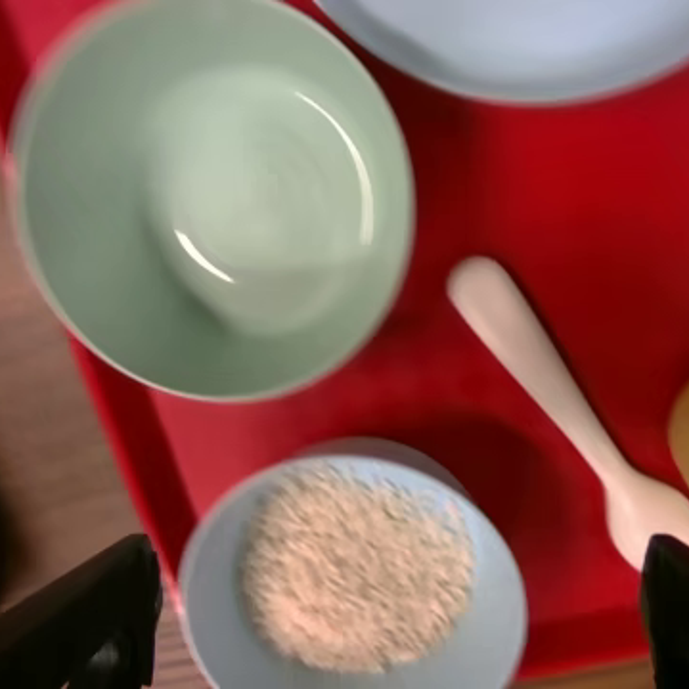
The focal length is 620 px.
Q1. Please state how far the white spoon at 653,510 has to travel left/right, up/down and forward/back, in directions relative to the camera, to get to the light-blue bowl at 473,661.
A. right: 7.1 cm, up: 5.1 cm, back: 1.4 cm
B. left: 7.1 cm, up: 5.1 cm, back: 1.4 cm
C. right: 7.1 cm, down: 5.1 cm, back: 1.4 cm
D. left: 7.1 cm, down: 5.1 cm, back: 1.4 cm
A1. D

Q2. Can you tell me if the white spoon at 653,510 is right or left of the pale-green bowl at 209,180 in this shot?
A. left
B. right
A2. B

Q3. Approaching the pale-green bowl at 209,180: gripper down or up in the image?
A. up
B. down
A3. A

